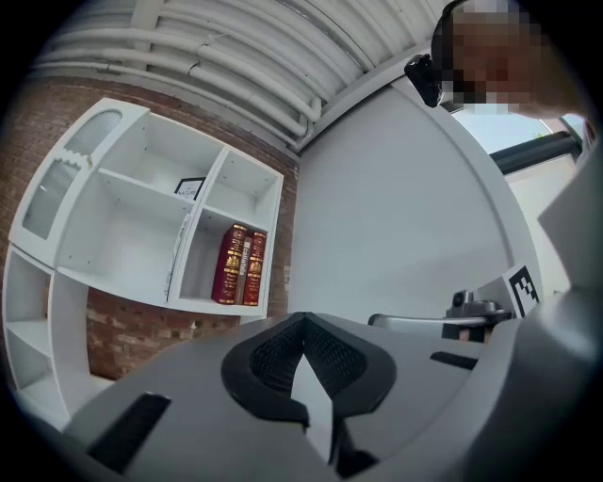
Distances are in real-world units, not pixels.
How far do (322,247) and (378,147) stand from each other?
662mm

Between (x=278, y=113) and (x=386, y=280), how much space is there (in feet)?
4.069

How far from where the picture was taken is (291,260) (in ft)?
3.192

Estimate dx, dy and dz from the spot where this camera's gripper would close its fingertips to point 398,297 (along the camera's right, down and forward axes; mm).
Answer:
(341, 150, 331)

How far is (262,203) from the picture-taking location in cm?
72.0

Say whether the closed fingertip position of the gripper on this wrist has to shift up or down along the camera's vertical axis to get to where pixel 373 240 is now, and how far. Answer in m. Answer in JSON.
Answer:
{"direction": "up", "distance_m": 0.057}

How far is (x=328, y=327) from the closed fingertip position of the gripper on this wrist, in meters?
0.026

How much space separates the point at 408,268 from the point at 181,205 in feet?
2.710

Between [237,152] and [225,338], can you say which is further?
[237,152]

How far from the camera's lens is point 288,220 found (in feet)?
3.440

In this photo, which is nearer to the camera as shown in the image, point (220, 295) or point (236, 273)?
point (220, 295)

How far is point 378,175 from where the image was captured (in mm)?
632

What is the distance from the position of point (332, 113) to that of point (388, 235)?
1.127 meters

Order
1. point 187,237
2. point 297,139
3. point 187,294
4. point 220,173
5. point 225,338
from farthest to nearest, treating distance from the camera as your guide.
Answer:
point 297,139
point 220,173
point 187,294
point 187,237
point 225,338

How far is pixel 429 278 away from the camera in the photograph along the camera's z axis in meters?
0.379

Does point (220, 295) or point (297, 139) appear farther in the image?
point (297, 139)

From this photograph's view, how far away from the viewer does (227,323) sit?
61.3 cm

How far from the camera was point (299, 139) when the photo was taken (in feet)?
3.460

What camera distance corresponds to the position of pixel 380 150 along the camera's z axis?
0.651m

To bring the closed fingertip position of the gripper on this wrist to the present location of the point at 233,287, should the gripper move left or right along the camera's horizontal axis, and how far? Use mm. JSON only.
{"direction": "left", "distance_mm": 228}

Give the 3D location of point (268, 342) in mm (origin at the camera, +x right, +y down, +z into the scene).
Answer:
(-19, 58, 70)

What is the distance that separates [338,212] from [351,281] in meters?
0.380

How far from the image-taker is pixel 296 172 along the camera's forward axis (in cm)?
124.6

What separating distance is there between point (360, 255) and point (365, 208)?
232 mm

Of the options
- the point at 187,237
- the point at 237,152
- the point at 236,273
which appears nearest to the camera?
the point at 187,237

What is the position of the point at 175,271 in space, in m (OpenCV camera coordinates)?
(-0.353, 0.085, 0.317)

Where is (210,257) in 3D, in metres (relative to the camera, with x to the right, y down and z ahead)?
(-0.418, 0.075, 0.585)
